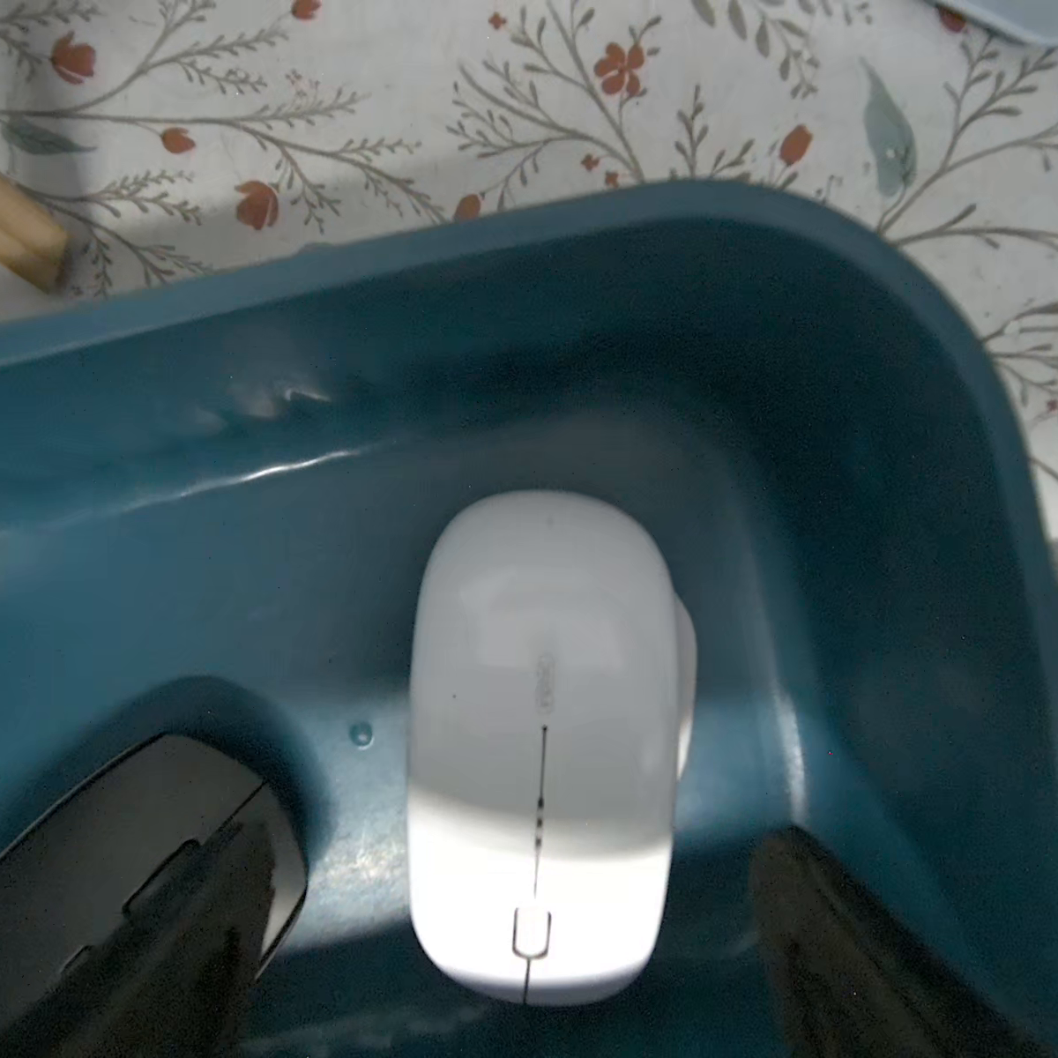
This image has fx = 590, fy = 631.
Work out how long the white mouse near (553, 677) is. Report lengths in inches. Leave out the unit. 4.2
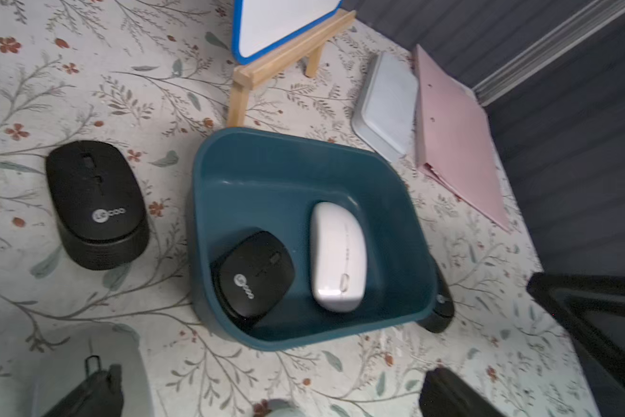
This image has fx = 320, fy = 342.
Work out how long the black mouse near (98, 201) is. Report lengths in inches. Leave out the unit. 3.8
